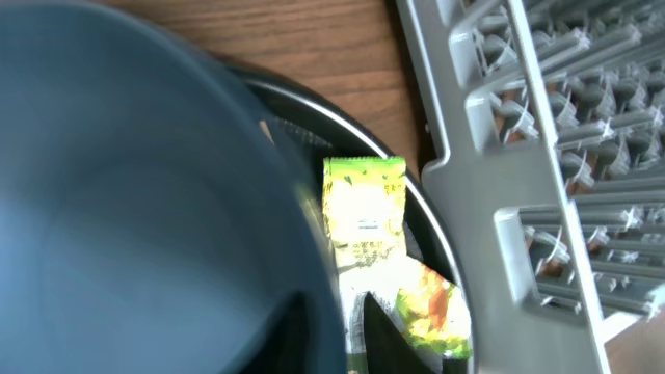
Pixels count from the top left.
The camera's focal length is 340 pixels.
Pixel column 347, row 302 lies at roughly 183 millimetres from the camera.
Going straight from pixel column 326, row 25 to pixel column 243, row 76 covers 80 millimetres.
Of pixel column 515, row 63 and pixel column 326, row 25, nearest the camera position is pixel column 515, row 63.
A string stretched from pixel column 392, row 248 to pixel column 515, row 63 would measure 120 millimetres.
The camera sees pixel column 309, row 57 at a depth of 229 millimetres.
